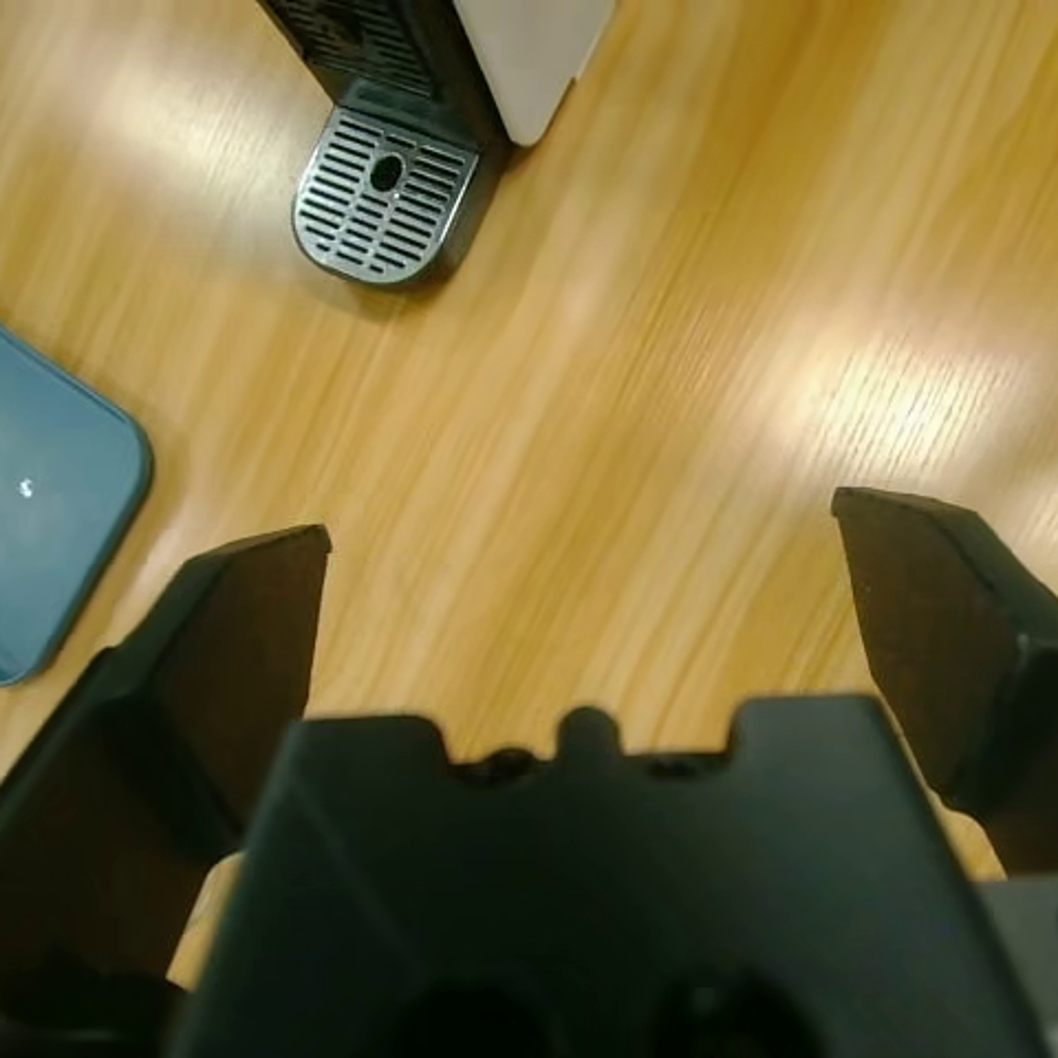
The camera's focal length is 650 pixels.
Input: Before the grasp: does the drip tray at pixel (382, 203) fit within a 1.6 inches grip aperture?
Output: No
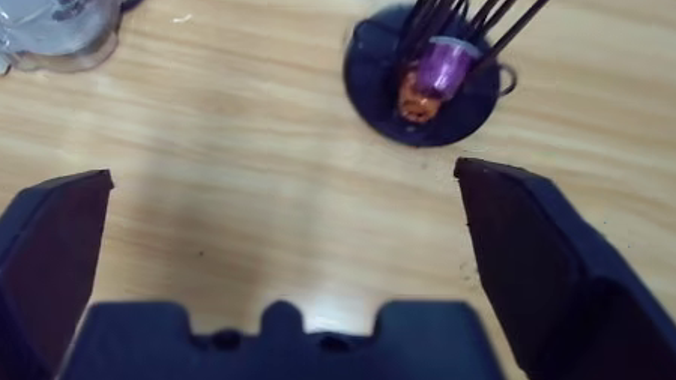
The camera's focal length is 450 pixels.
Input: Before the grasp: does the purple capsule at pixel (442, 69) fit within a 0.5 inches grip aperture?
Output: No
